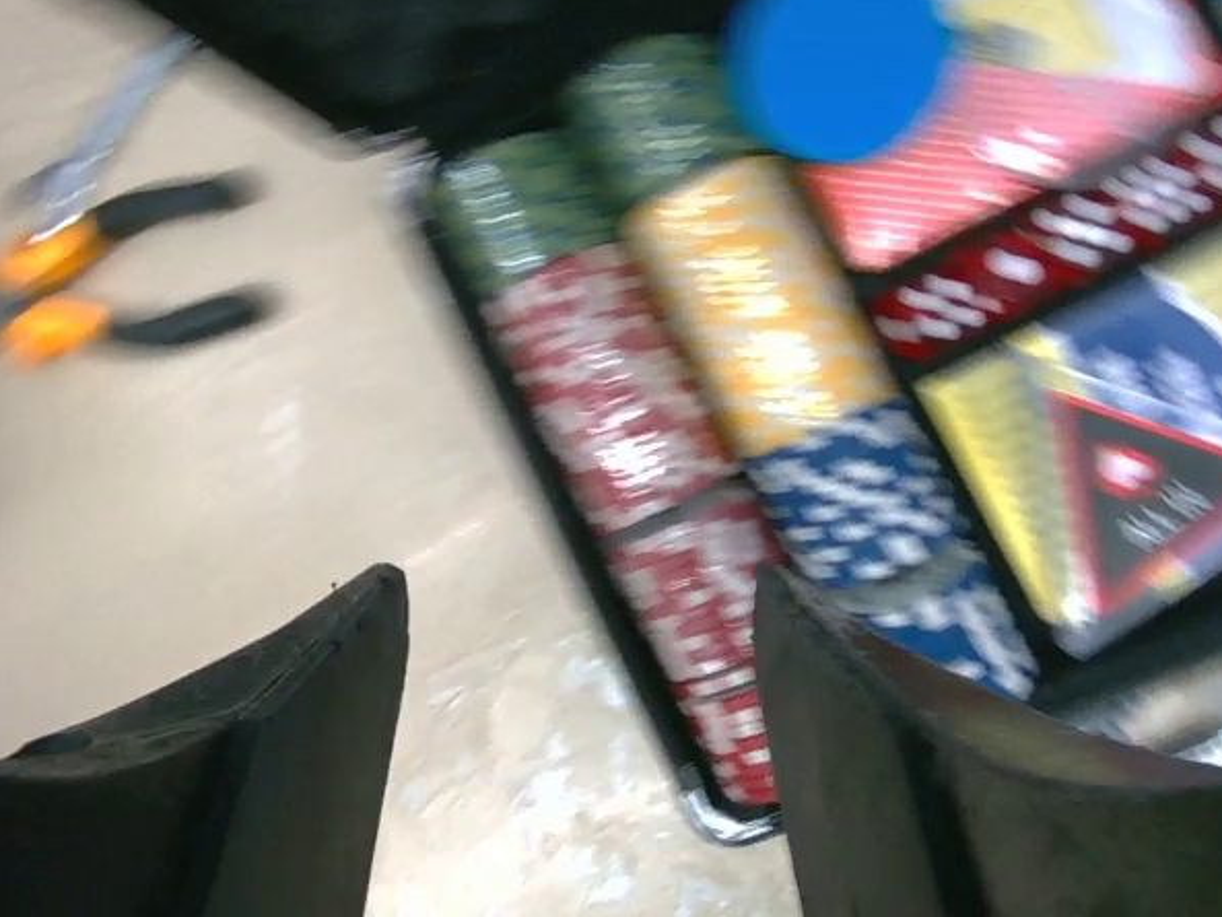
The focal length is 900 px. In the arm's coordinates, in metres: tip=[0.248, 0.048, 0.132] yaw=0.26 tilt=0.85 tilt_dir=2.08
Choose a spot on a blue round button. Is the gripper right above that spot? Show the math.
Blue round button: at (839, 36)
Where the gripper would land: (667, 542)
Gap right in the image: about 0.042 m
Gap up in the image: about 0.121 m
Image right, in the arm's axes = (cos(yaw), sin(yaw)) = (cos(0.26), sin(0.26)) = (0.966, 0.257)
Image up, in the arm's axes = (-sin(yaw), cos(yaw)) = (-0.257, 0.966)
Move = gap right * image right + gap up * image up = 0.042 * (0.966, 0.257) + 0.121 * (-0.257, 0.966) = (0.009, 0.128) m
Target = tip + move = (0.248, 0.048) + (0.009, 0.128) = (0.257, 0.176) m
Distance to move = sqrt(0.009^2 + 0.128^2) = 0.128 m
Lined up (within 0.02 m)? 0.128 >= 0.02, so no
